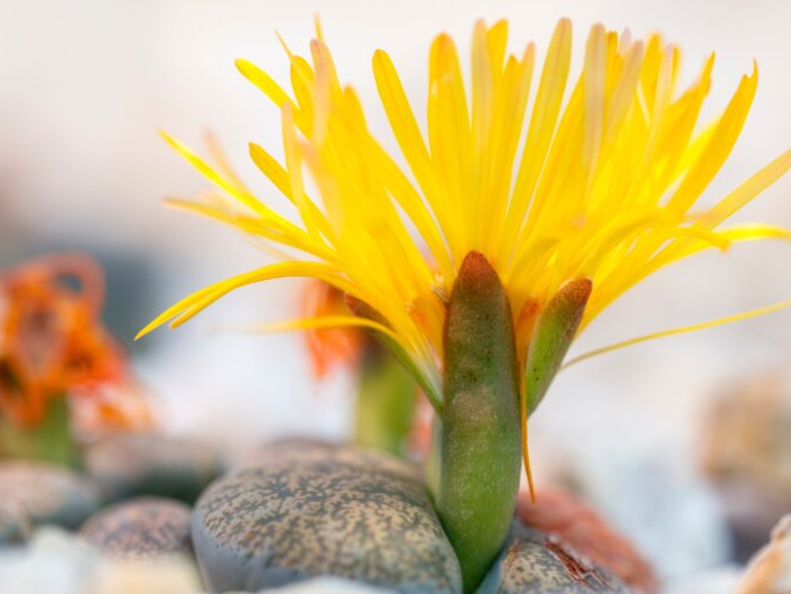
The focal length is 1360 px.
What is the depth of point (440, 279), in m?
0.066
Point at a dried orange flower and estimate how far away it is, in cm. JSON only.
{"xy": [34, 354], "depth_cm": 9.3}
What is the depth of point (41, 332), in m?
0.094
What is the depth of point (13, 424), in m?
0.092
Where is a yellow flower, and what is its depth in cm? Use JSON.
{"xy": [486, 181], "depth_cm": 6.2}
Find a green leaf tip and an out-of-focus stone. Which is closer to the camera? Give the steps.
Green leaf tip: at (554, 338), depth ≈ 6.4 cm
Out-of-focus stone: at (771, 456), depth ≈ 10.4 cm
Depths: 6.4 < 10.4
Closer: green leaf tip
